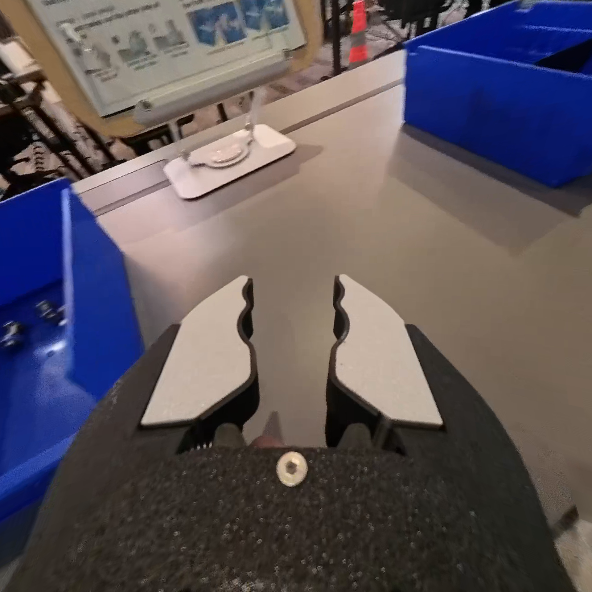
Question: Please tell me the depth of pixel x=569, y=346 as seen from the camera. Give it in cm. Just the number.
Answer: 19.4

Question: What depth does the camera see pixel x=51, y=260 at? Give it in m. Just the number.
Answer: 0.326

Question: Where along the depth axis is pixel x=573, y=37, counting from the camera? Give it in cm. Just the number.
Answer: 34.7

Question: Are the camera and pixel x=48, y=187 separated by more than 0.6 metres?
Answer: no

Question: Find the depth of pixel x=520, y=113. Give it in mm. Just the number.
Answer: 283

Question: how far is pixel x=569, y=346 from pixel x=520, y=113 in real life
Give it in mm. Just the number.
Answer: 267

